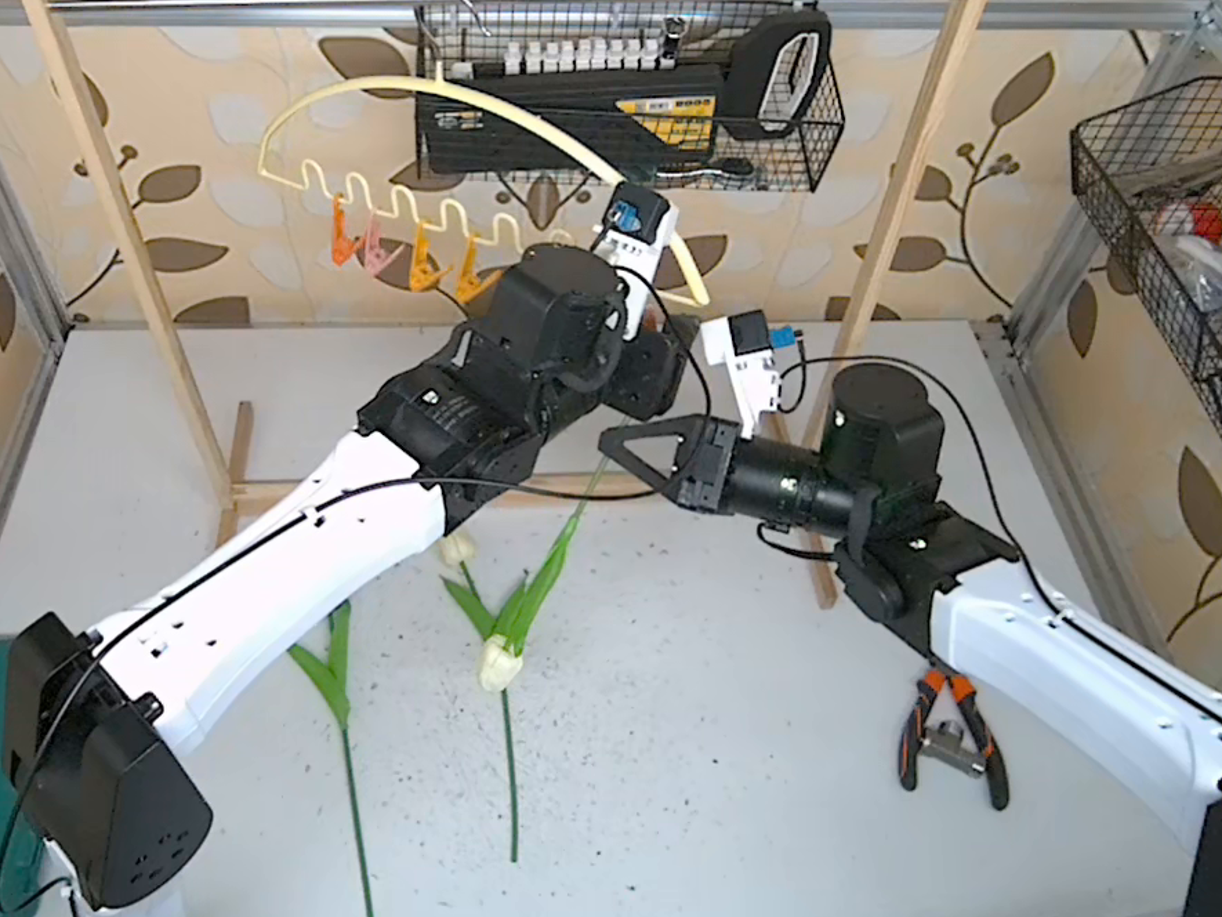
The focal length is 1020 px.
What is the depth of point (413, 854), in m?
0.85
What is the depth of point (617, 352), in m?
0.65
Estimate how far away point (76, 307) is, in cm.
126.1
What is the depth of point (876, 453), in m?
0.63
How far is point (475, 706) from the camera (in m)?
0.94
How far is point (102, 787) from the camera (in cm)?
43.2
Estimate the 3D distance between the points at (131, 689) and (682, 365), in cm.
39.1
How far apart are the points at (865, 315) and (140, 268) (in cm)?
59.3
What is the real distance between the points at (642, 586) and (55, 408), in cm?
69.9
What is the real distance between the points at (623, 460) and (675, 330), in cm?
12.0
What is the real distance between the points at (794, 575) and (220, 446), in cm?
58.3
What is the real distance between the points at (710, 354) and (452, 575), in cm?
39.7
